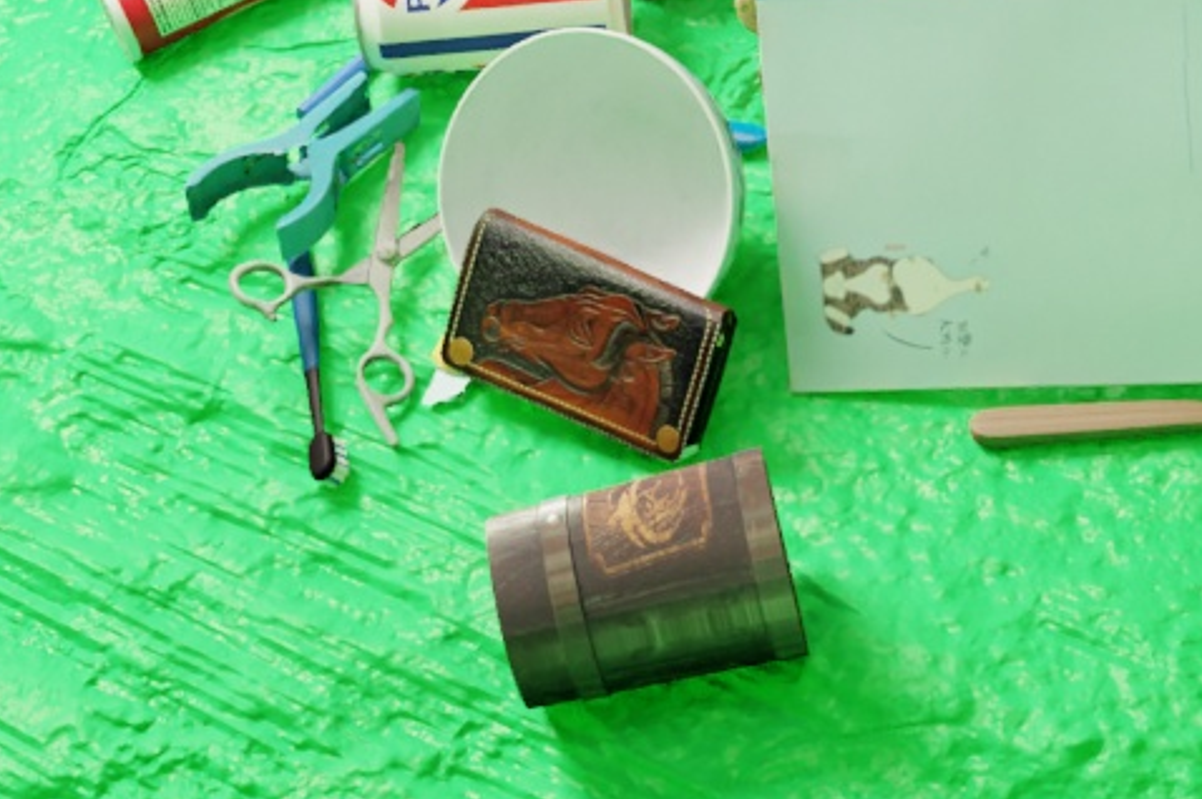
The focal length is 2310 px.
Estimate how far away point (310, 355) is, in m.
1.03
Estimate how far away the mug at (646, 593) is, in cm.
89.1
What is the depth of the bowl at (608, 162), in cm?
102.1
